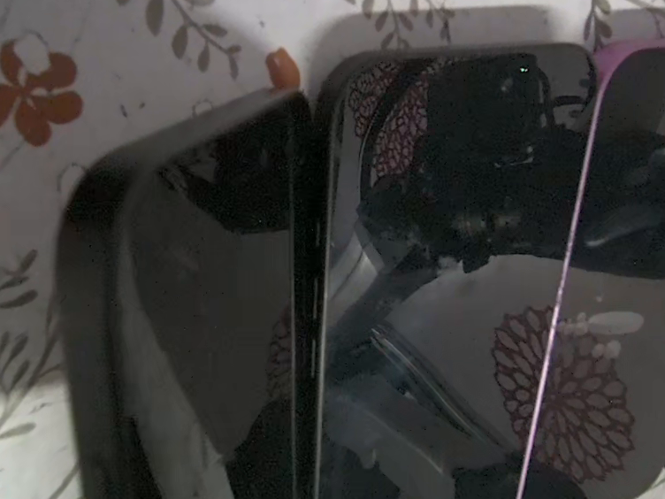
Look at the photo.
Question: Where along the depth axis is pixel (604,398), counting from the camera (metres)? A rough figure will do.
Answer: 0.20 metres.

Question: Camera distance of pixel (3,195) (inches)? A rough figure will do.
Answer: 4 inches.

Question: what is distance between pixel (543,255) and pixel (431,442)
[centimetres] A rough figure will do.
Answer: 5 centimetres.

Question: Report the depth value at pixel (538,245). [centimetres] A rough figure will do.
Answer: 16 centimetres.

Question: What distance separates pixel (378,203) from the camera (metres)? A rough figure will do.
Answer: 0.13 metres.

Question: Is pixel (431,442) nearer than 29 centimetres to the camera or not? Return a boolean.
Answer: True

